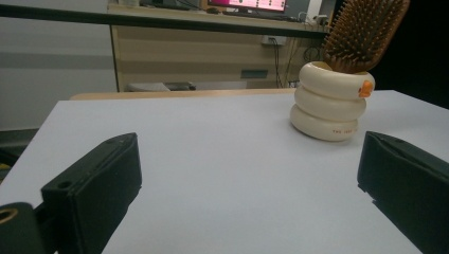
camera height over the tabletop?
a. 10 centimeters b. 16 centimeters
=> b
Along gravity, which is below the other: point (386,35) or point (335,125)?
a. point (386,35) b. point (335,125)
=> b
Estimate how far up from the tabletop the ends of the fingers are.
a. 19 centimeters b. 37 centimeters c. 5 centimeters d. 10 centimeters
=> d
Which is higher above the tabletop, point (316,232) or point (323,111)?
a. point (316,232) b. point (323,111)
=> b
